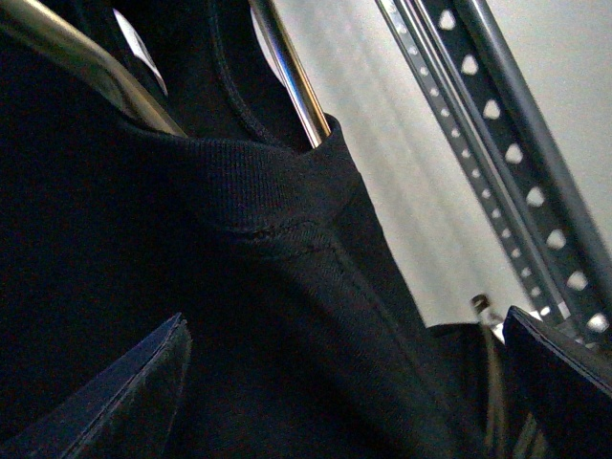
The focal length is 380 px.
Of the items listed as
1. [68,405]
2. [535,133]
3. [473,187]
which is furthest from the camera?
[473,187]

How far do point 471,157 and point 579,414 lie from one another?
77.2cm

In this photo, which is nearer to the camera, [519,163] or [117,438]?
[117,438]

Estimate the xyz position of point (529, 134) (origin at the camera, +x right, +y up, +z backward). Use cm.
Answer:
(22.1, 9.9, -37.4)

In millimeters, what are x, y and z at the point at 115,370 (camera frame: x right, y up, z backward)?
(-39, -28, -77)

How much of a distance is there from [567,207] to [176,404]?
410 millimetres

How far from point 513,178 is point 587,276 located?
12.4 cm

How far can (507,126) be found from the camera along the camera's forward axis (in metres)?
0.390

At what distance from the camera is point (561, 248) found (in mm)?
394

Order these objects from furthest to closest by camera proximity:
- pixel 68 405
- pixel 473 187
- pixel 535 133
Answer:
pixel 473 187, pixel 535 133, pixel 68 405

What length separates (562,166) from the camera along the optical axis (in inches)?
14.54

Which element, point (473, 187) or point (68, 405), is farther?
point (473, 187)

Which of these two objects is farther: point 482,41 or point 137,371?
point 482,41

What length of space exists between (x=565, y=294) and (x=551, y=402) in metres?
0.396

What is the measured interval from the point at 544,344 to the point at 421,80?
2.386 feet

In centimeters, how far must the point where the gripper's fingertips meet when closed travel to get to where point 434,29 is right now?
40.7

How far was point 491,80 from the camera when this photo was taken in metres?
0.386

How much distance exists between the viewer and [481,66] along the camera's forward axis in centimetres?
38.8

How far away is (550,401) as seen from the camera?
0.083 metres

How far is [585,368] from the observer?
0.074 m

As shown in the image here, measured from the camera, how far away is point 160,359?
0.272 ft

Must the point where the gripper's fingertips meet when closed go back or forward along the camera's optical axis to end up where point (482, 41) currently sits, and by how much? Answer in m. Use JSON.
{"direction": "forward", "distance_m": 0.273}

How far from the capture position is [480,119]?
0.403m

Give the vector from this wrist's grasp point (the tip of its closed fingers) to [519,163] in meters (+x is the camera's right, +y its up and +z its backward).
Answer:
(0.214, 0.097, -0.293)

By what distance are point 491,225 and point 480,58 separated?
50.2 cm

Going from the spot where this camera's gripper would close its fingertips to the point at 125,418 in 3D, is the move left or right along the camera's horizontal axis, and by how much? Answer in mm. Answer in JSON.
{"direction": "left", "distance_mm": 42}

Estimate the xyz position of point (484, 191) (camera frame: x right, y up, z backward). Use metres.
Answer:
(0.379, 0.091, -0.807)
